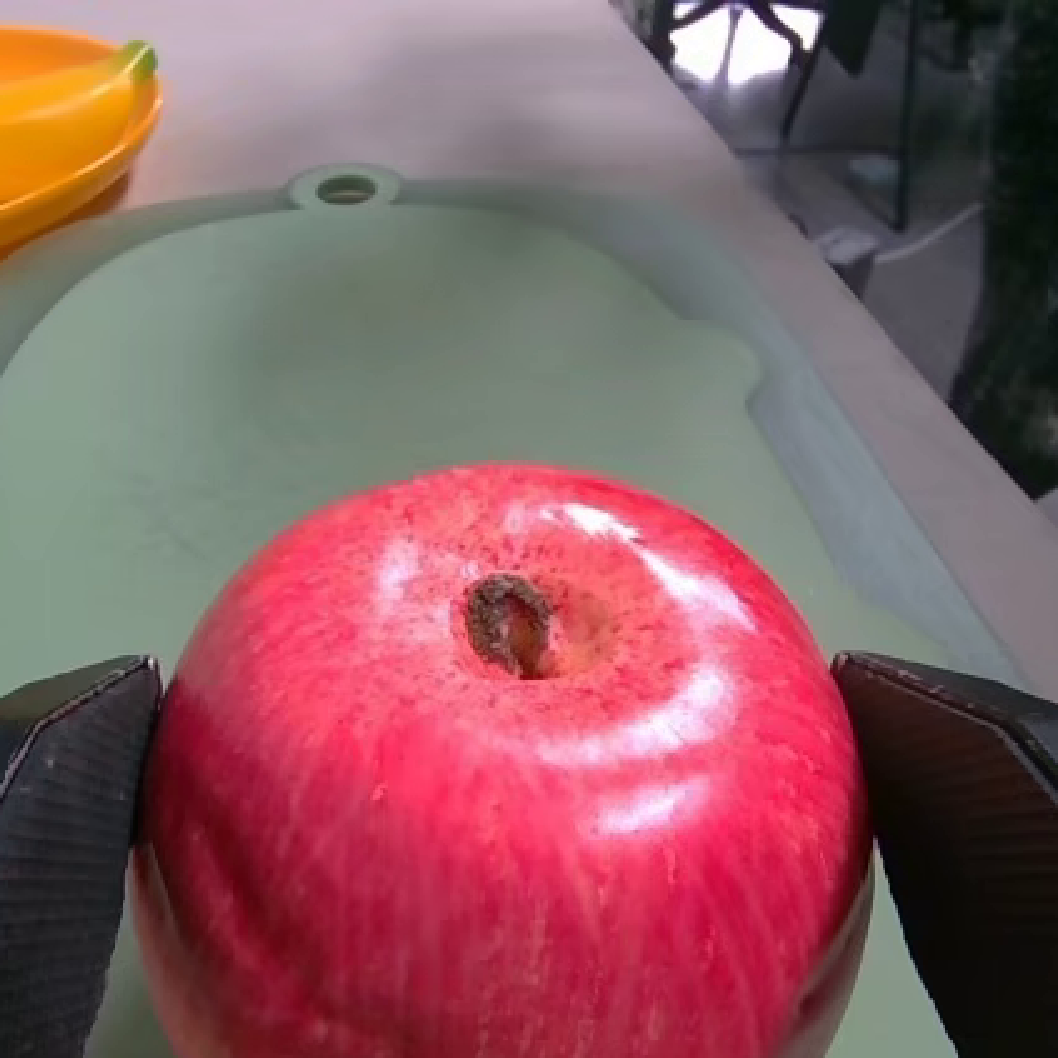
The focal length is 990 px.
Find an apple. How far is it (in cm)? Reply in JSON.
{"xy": [498, 881], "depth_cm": 7.0}
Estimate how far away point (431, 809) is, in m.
0.073
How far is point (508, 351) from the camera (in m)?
0.234
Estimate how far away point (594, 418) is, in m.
0.215
